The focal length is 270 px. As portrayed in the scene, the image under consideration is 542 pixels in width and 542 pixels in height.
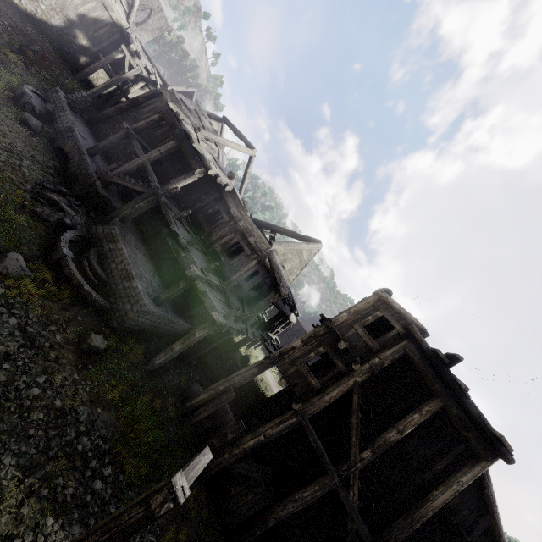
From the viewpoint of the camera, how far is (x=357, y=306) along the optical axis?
11477 millimetres

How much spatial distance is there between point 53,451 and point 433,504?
37.8 ft

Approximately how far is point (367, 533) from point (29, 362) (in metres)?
11.6

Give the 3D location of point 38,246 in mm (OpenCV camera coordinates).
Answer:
(-8223, -854, 9586)

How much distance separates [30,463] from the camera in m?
5.98

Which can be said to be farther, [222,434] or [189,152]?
[189,152]

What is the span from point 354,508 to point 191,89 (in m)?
37.3

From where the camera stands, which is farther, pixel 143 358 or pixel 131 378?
pixel 143 358

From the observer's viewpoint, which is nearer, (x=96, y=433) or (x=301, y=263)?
(x=96, y=433)

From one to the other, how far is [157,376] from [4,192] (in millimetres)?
8639

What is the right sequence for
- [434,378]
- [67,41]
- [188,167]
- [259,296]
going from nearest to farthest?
[434,378] → [188,167] → [259,296] → [67,41]

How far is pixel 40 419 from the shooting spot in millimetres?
6617

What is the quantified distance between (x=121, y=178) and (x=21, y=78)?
9.58 m

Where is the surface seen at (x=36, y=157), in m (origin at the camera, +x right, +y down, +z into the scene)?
(-10.83, -5.27, 12.54)

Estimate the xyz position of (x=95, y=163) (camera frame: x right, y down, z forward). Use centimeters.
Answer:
(-952, -580, 1468)

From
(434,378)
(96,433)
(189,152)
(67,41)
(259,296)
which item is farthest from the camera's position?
(67,41)

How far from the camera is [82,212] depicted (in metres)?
12.4

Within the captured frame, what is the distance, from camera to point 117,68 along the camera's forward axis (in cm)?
2241

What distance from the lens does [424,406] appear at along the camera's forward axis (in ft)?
32.9

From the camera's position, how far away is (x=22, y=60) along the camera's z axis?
16672 millimetres

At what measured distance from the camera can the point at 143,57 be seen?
849 inches

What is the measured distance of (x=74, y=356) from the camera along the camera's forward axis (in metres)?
8.31

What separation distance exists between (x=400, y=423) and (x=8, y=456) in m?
11.3
